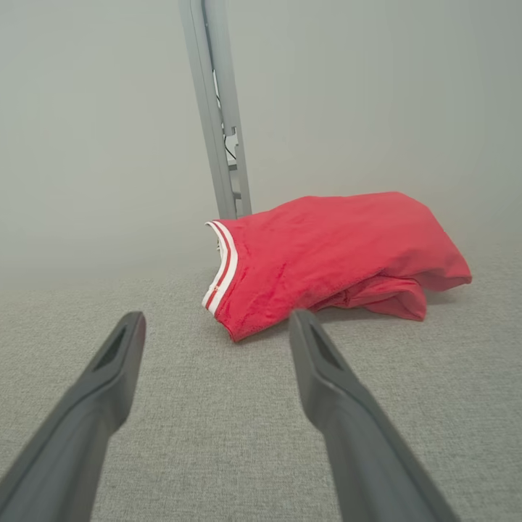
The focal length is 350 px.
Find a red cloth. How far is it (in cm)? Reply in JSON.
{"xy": [346, 252], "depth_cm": 30.1}
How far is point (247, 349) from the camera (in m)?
0.285
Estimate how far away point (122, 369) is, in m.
0.089
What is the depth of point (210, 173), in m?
0.705
